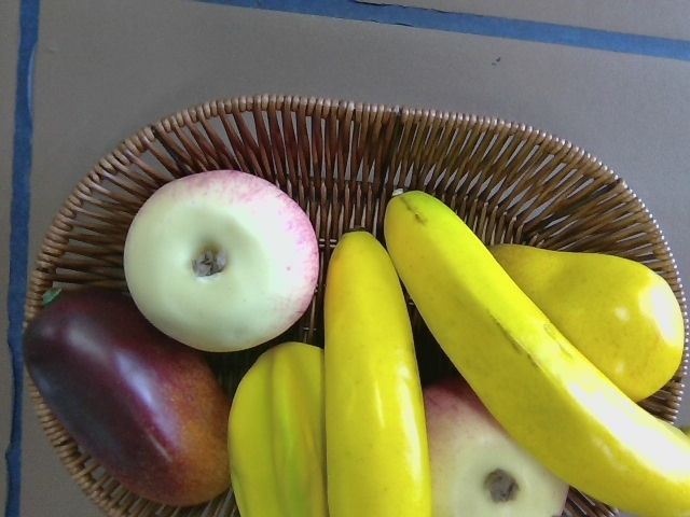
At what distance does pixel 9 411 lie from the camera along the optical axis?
0.894 feet

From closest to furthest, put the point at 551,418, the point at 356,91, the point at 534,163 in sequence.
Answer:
the point at 551,418 < the point at 534,163 < the point at 356,91

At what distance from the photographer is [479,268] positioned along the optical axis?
0.205 metres

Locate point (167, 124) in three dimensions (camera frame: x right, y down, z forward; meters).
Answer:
(-0.077, -0.057, 0.215)

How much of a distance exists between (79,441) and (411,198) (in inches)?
7.15

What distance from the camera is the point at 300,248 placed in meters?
0.201

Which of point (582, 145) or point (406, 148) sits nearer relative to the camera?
point (406, 148)

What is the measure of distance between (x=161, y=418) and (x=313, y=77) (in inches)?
7.08

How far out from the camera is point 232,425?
222 mm

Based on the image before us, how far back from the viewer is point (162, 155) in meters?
0.224

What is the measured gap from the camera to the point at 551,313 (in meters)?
0.210

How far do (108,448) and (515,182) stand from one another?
22.3cm

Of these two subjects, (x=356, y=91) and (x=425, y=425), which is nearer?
(x=425, y=425)

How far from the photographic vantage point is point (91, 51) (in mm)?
254

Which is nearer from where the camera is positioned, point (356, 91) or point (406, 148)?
point (406, 148)

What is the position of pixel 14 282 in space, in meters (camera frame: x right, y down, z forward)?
(-0.177, 0.014, 0.265)

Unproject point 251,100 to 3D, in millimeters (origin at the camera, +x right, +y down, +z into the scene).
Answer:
(-41, -68, 216)

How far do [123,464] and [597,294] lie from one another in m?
0.211

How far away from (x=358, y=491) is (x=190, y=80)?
211mm

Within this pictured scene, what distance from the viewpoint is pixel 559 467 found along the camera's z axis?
190mm

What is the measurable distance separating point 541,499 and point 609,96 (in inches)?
8.15

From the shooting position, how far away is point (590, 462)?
0.597 feet

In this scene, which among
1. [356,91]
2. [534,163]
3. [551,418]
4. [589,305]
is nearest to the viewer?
[551,418]
